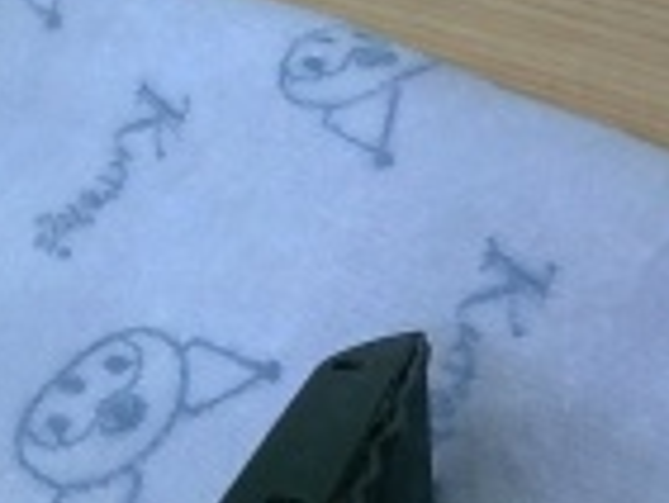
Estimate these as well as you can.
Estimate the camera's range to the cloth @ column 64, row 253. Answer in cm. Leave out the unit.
13.5
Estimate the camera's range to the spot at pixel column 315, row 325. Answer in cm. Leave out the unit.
11.6
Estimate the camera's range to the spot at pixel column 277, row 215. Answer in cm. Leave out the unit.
12.5
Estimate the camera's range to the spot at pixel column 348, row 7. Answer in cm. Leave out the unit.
17.9
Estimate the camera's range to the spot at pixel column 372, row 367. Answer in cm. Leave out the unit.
8.5
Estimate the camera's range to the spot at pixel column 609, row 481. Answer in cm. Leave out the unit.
9.0
